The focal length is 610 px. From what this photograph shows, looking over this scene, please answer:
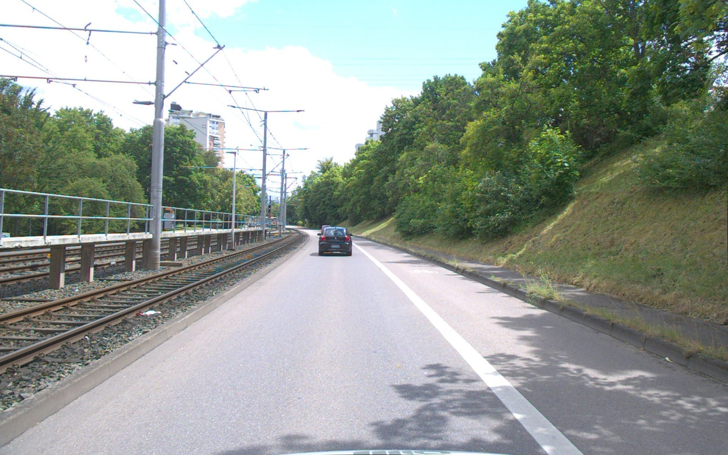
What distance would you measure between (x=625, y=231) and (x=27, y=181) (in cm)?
3074

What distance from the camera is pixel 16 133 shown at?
31014 mm

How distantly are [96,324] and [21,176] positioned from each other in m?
28.8

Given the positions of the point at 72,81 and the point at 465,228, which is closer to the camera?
the point at 72,81

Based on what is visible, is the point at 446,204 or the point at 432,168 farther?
the point at 432,168

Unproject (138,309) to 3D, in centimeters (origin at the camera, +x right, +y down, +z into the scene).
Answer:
(-395, 140, 1046)

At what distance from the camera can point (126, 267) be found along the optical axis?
835 inches

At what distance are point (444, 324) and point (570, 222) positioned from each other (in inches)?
510

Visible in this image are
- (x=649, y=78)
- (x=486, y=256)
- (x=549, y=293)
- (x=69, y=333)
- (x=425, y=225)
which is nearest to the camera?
(x=69, y=333)

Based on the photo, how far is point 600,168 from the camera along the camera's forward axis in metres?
30.1

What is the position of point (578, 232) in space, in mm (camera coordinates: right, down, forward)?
(6504, 270, 19141)

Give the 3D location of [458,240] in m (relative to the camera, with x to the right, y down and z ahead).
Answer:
(4.84, 0.90, 33.65)

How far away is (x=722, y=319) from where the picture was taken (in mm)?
9104

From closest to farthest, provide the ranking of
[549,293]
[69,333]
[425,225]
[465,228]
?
[69,333], [549,293], [465,228], [425,225]

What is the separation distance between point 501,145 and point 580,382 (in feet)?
90.5

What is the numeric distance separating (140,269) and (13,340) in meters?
12.7

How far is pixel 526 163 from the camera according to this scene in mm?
26119

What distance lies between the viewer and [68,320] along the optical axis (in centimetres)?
1004

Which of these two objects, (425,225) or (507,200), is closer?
(507,200)

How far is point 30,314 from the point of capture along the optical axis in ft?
32.1

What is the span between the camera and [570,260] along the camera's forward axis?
1636 centimetres

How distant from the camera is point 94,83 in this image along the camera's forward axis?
20.3m

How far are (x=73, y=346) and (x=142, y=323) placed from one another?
2.00 m
